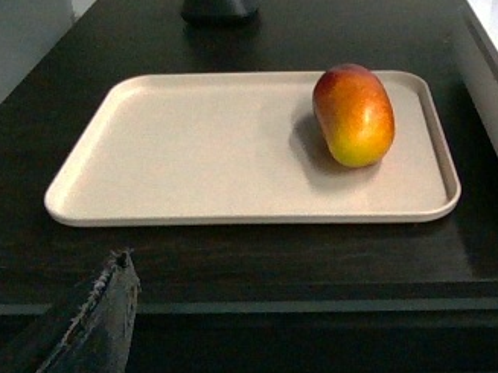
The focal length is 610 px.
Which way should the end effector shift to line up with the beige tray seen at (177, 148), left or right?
The answer is left.
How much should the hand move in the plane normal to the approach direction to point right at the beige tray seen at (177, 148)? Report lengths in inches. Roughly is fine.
It's 5 in to the left and 8 in down.
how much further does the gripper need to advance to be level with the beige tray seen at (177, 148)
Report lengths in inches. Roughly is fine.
Looks like 14 in.
